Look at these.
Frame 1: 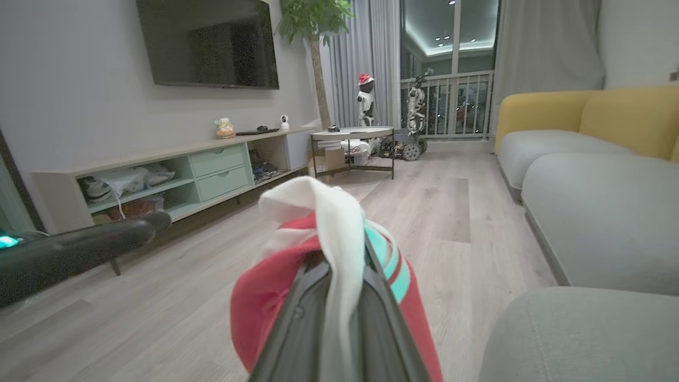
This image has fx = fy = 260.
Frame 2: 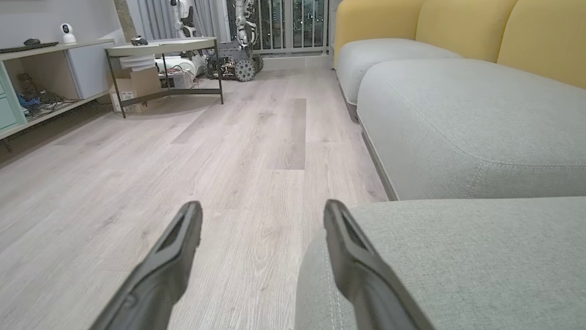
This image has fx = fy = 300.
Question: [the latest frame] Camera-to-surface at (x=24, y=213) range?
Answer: 1.03 m

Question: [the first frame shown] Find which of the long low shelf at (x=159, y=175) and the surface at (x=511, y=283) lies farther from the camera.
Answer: The long low shelf at (x=159, y=175)

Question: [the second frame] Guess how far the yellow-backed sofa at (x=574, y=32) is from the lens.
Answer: 1.03 m

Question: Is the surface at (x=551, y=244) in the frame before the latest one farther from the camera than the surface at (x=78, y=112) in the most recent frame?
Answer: No

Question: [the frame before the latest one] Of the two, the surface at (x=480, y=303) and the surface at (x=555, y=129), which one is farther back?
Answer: The surface at (x=555, y=129)

